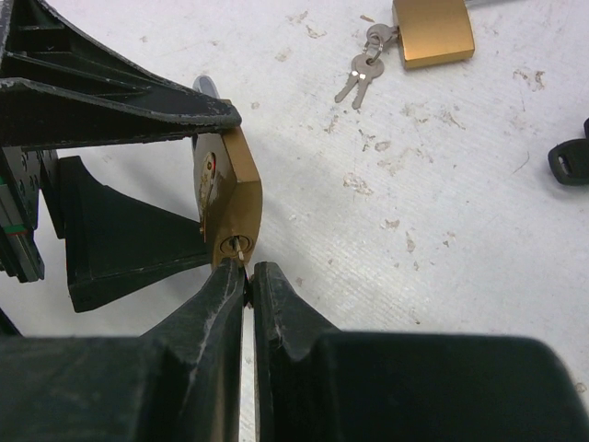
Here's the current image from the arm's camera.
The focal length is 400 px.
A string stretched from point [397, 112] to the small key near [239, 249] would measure 0.174 meters.
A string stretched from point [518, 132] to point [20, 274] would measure 0.288 meters.
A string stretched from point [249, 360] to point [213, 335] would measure 0.176 meters.
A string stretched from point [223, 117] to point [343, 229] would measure 0.136 meters.
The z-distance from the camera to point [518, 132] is 0.263 meters.
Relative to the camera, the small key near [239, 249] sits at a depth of 0.161 meters.
